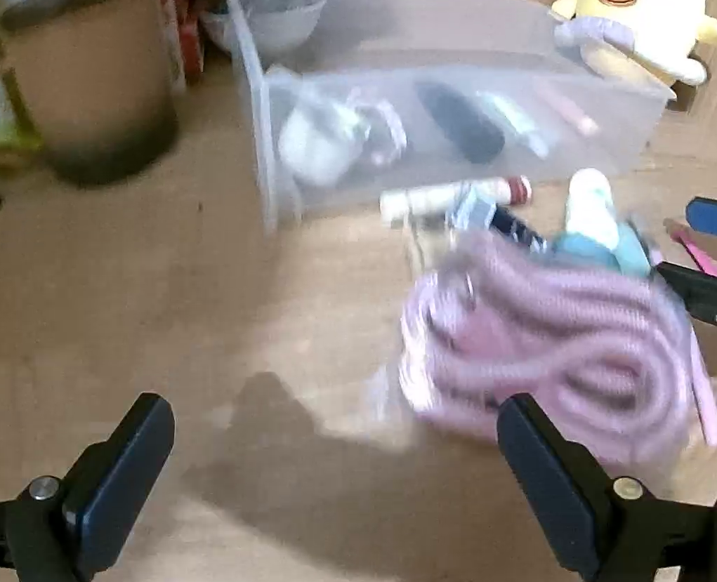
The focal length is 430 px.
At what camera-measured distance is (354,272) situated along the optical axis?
7.36 inches

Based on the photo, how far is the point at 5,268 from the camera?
0.565ft

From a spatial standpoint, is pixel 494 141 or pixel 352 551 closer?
pixel 352 551

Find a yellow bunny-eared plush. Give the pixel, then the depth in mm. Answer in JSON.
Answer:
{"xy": [646, 16], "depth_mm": 276}

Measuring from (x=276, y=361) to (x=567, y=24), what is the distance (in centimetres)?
32.6

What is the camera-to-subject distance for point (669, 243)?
22.0 centimetres

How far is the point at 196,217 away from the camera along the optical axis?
0.662ft

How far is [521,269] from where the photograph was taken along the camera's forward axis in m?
0.15

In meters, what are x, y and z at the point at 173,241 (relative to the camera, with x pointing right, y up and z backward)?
(-0.088, 0.024, -0.191)

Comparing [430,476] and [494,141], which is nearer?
[430,476]

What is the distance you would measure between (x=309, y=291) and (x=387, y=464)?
0.08 m

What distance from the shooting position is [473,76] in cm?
16.1

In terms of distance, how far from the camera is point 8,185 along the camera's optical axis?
0.692ft

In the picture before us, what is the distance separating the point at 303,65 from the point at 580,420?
287 mm

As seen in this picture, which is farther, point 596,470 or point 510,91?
point 510,91

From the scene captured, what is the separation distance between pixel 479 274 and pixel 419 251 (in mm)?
50

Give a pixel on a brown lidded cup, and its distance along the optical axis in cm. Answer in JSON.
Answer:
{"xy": [91, 79], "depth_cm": 16.1}

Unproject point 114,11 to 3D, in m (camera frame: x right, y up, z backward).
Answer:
(-0.110, 0.129, -0.144)

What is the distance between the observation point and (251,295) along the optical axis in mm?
176

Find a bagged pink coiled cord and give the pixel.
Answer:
(562,347)
